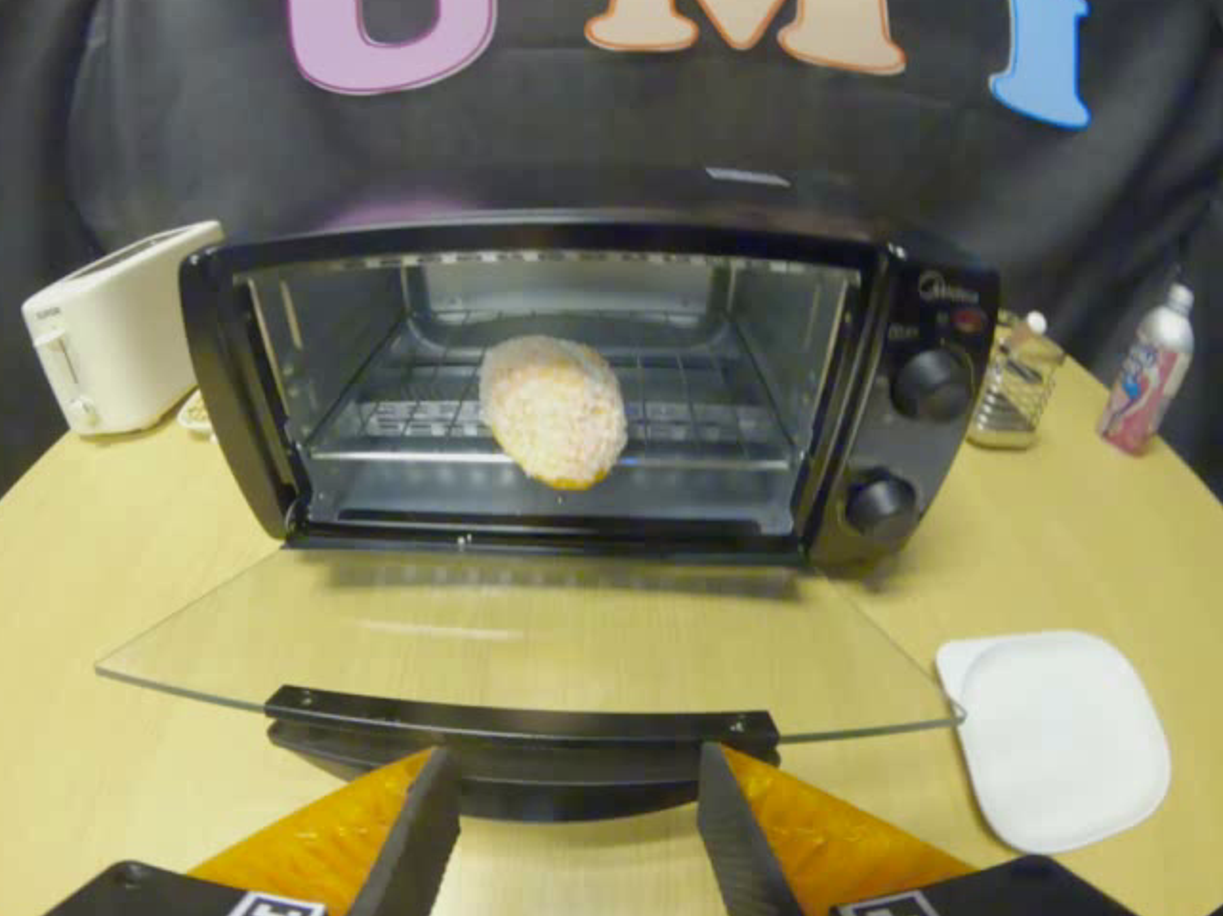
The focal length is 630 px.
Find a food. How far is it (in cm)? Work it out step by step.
Pixel: (554, 411)
Endpoints: (481, 414), (624, 414)
Size in the image = 624 - 481 = 143 px
True size ~ 6.0 cm
Distance = focal length * true size / size in the image = 630 * 6.0 / 143 = 26.4 cm
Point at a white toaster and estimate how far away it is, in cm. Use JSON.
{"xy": [117, 329], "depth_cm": 36.3}
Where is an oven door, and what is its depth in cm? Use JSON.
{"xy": [527, 644], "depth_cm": 28.6}
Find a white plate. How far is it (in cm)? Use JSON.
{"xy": [1057, 739], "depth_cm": 22.2}
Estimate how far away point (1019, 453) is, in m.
0.43
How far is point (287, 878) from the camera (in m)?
0.08
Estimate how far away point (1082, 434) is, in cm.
45.6
